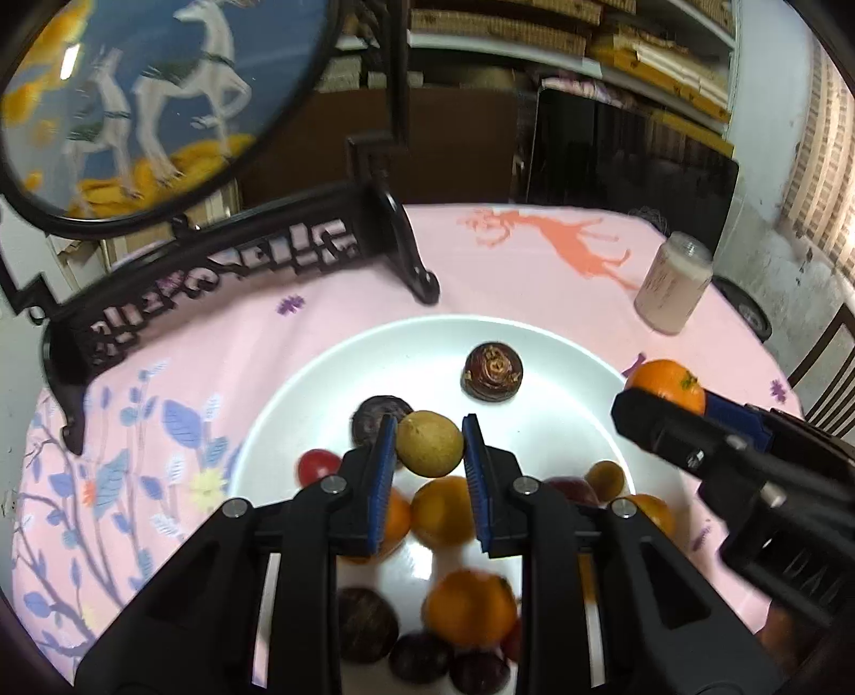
Horizontally in the image, the white plate at column 556, row 425 is, relative to the black carved stand at column 340, row 225, to the right.
Which way the dark brown fruit at column 494, row 365 moves to reach the black carved stand at column 340, row 225, left or right in the image: left.
Relative to the white plate at column 556, row 425, the black carved stand at column 340, row 225 in camera depth is farther.
